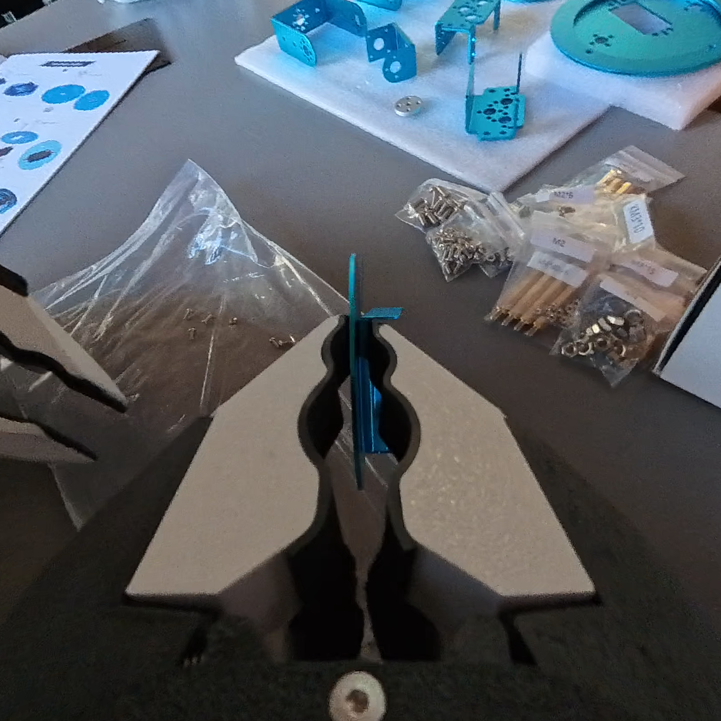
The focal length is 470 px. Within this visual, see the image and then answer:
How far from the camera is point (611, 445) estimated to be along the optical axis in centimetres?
19.8

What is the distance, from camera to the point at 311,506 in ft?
0.248

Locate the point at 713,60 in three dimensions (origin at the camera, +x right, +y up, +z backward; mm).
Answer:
(214, 180, -290)

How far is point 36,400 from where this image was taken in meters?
0.273

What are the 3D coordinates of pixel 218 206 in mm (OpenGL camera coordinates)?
(-99, 107, -340)

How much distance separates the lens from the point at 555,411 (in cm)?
21.1

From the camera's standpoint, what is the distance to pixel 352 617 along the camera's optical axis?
180 millimetres

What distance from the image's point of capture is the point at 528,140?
310 mm

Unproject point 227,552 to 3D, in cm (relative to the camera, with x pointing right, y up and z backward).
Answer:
(-1.9, -2.8, -6.9)

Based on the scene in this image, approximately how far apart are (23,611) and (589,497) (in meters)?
0.084

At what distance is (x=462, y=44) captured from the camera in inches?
15.28

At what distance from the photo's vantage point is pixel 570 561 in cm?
6.7

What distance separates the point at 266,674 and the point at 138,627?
0.020 m

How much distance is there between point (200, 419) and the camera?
95 mm

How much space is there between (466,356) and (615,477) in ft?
0.278
